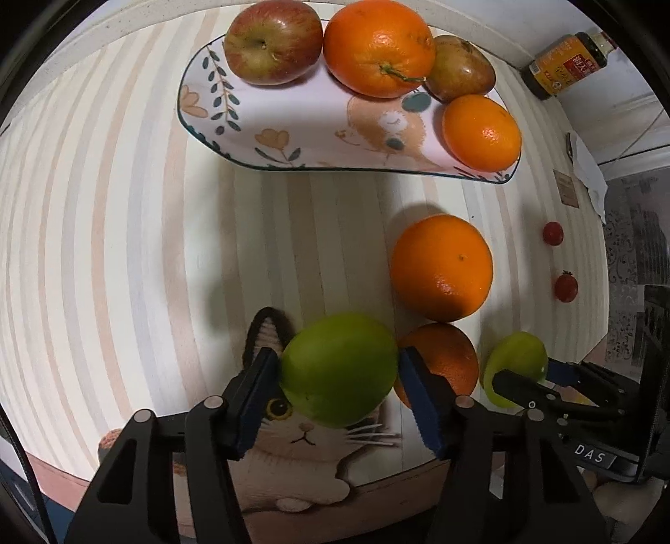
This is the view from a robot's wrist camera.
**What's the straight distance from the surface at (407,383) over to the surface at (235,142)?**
Just about 6.0 in.

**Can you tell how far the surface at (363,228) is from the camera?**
It's roughly 6.1 in from the lens.

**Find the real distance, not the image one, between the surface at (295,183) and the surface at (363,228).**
I get 2.0 in.

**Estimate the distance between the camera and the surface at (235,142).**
About 4.7 in from the camera.

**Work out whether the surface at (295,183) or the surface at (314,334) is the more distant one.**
The surface at (295,183) is further.

